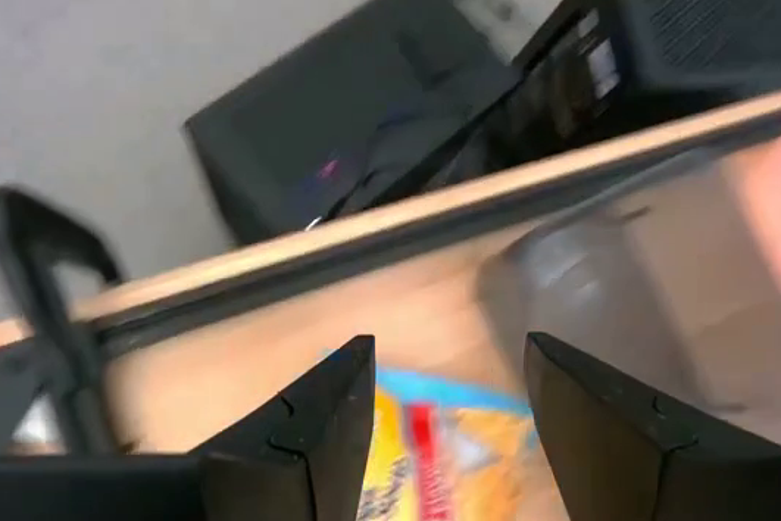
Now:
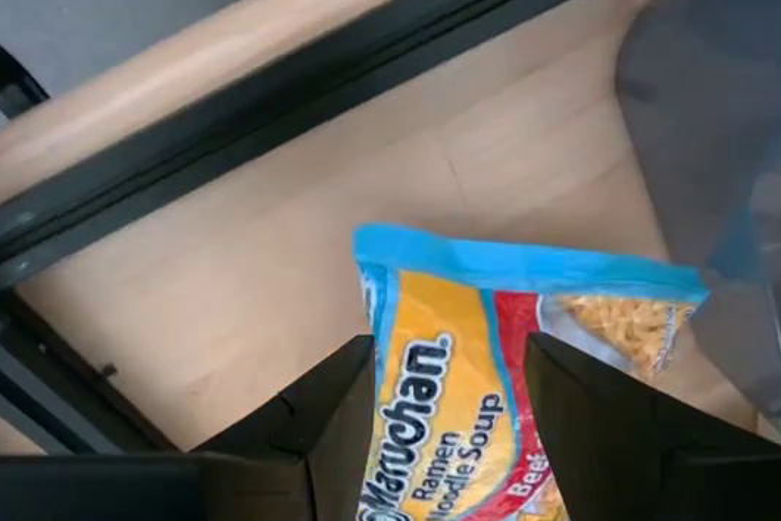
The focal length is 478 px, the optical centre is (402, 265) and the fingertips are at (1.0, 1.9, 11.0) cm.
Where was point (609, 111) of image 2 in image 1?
[476, 310]
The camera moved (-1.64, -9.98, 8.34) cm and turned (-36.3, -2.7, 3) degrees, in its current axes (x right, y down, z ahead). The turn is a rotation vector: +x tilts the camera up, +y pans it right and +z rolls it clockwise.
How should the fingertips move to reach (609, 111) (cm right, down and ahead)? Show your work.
In image 1: (476, 310)
Lens distortion: small
Without the rotation = (476, 310) rotated by (36.3, 2.7, -3) degrees = (508, -28)
Disparity in y = -28 - 111 = -139 px
Pixels from centre = -28 - 265 = -293 px
Depth = (focal length * move down - pixels from centre * move ahead) / disparity = (478 * (-9.98) - (-293) * 8.34) / (-139) = (-4770.44 - (-2443.62)) / (-139) = -2326.82 / (-139) = 16.7 cm
Right of the camera: about 7.4 cm
Down from the camera: about -5.5 cm
From the fingertips = (right, down, depth) - fingertips = (7.4, -5.5, 16.7) - (1.0, 1.9, 11.0) = (6.4, -7.4, 5.7) cm
Between the fingers? no
